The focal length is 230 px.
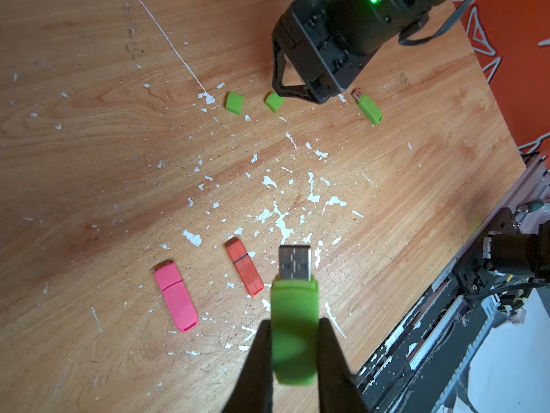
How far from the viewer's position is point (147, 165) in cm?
23.2

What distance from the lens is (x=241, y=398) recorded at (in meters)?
0.06

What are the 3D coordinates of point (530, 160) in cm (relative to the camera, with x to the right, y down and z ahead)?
(58.7, -9.8, 47.1)

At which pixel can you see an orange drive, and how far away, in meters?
[244,267], 0.242 meters

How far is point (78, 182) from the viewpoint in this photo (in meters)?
0.22

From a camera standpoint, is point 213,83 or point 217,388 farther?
point 213,83

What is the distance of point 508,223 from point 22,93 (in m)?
0.69

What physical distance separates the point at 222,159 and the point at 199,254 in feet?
0.31

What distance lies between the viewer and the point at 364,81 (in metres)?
0.33

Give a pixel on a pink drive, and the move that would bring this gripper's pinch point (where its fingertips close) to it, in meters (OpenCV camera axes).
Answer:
(176,302), offset (-0.097, 0.033, 0.125)

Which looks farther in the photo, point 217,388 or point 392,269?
point 392,269

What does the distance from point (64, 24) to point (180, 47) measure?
0.10 meters

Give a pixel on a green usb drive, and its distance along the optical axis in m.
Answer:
[295,342], 0.086 m

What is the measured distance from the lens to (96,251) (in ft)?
0.70

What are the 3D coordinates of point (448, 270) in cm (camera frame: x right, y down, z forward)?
(27.7, 9.6, 34.6)

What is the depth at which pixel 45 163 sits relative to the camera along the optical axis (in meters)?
0.21

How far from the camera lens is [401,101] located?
350 mm

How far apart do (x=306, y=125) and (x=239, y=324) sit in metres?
0.23

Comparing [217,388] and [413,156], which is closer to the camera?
[217,388]

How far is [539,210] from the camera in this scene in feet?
1.42
